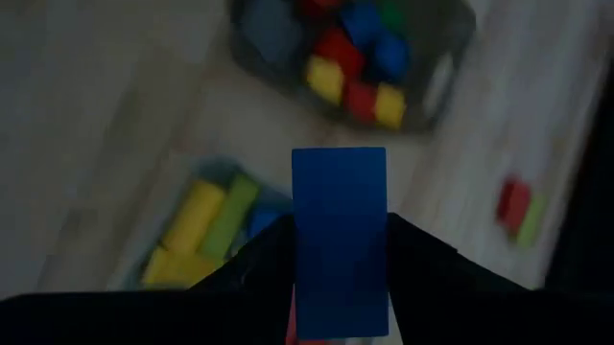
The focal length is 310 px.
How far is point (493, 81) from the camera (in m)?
0.392
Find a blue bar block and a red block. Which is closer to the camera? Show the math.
Blue bar block: pixel (338, 173), depth ≈ 9.6 cm
Red block: pixel (336, 48), depth ≈ 29.1 cm
Compare the depths: 9.6 < 29.1
Closer to the camera: blue bar block
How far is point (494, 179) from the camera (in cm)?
39.9
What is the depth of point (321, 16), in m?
0.300
